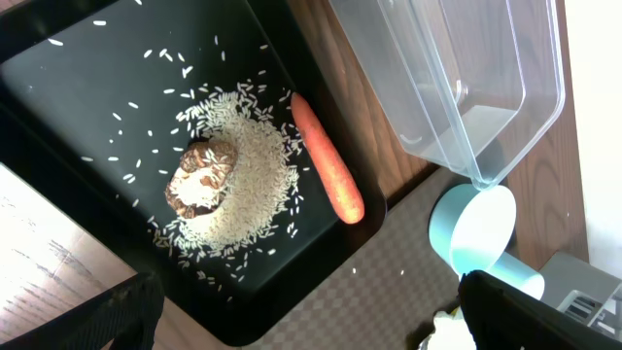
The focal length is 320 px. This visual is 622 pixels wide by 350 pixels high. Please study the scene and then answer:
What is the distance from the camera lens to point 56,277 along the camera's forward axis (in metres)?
0.226

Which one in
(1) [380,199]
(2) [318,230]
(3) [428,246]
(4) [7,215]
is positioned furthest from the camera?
(3) [428,246]

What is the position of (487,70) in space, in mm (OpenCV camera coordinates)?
(181, -109, 326)

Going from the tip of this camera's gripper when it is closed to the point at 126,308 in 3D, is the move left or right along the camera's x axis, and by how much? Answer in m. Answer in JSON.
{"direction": "left", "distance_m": 0.045}

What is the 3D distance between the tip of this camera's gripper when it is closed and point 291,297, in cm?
21.1

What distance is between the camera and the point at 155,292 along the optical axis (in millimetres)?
91

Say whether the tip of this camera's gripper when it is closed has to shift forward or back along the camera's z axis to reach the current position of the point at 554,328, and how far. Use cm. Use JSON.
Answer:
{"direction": "back", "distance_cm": 3.3}

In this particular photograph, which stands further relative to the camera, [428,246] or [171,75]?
[428,246]

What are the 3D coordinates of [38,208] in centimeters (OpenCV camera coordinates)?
(-18.3, 2.2, 20.8)

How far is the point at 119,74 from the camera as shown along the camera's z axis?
0.208 metres

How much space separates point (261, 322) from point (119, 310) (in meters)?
0.230

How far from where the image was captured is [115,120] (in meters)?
0.214

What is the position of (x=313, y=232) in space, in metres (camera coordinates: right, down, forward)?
(0.000, 0.058, 0.318)

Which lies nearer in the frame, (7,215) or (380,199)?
(7,215)

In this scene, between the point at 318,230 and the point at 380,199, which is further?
the point at 318,230

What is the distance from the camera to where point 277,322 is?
0.275 metres

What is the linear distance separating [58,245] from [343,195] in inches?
8.73

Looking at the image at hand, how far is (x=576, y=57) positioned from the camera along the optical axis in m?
0.453

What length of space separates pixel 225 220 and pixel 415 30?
203 mm

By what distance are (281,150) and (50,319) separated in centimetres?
21.6

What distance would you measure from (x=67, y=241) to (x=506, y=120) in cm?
39.7

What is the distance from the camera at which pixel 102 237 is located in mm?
200

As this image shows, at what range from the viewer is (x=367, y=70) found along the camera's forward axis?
289mm

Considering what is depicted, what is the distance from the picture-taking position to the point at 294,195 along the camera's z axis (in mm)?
297

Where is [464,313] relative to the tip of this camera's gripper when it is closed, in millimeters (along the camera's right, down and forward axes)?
(47, 9, 1)

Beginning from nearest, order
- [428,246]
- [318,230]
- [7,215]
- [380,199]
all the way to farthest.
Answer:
1. [7,215]
2. [380,199]
3. [318,230]
4. [428,246]

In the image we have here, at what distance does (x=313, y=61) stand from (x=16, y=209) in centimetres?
22.2
